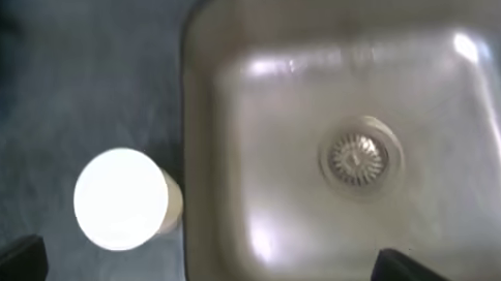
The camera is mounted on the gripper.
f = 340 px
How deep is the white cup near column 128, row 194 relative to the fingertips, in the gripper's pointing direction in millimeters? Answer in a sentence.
Measured along the approach axis, the fingertips are short of the white cup near column 128, row 194 by 128 millimeters.

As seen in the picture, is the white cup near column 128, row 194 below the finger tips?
No.

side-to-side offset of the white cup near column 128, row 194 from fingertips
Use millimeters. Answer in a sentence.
Lining my fingers up with the white cup near column 128, row 194 takes a sideways move of 62 millimeters left.

